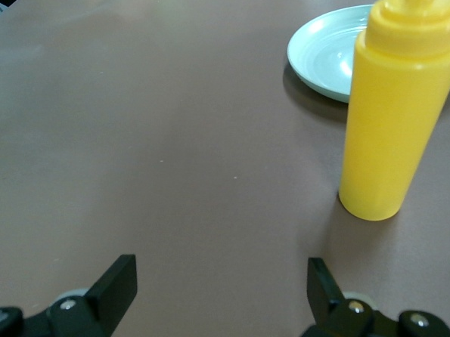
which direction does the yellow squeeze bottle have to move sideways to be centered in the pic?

Left.

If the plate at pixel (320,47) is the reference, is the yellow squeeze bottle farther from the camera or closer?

Closer.

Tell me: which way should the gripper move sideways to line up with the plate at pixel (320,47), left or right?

Right.

